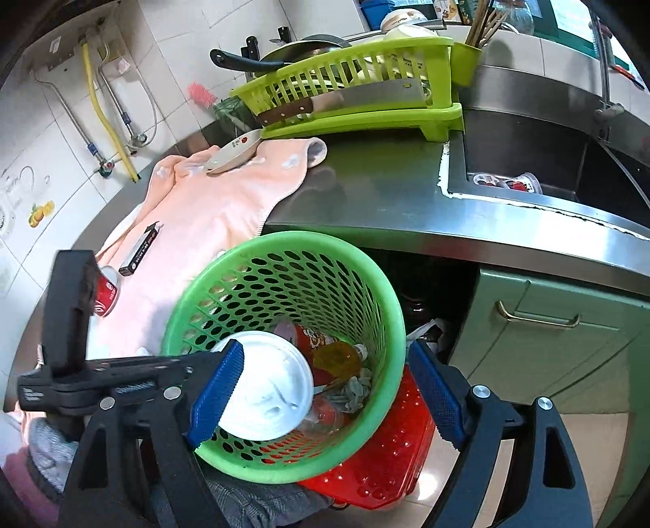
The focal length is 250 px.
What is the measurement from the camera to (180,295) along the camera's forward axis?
0.281m

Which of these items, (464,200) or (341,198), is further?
(341,198)

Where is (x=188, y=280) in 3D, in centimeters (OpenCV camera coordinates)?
(-17.6, 0.5, 29.1)

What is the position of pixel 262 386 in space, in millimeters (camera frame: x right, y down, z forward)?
(-52, 91, 190)

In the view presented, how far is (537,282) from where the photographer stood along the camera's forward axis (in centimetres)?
19.4

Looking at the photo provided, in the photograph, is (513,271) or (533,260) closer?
(533,260)

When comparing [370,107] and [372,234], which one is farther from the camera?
[370,107]

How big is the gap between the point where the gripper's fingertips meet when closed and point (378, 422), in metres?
0.092

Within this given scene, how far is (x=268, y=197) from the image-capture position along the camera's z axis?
331 mm

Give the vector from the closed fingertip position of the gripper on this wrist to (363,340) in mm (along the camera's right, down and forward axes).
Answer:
(59, 61, 241)

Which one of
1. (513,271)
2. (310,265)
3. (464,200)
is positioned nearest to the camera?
(513,271)

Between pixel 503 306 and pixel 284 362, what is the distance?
0.832 ft

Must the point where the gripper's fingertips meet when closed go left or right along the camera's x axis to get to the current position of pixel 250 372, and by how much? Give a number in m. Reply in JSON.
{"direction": "left", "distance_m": 0.063}

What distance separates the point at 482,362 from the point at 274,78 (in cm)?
61.6

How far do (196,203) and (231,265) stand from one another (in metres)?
0.230

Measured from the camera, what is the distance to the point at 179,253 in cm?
33.2

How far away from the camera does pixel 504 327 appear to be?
269 millimetres

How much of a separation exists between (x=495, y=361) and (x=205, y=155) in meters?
0.851

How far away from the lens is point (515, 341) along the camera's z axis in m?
0.281

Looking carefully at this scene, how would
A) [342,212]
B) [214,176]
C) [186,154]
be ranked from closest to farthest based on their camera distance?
[342,212]
[214,176]
[186,154]

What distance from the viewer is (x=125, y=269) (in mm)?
356

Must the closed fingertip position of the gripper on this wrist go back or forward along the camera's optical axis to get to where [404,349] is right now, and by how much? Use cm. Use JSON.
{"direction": "forward", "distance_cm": 6.5}

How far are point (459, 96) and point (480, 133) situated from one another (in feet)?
0.348

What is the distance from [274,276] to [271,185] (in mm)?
135

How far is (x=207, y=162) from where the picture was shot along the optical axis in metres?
0.564

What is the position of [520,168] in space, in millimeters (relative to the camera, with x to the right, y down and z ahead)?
(487, -270, 434)

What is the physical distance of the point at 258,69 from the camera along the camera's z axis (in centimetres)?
28.4
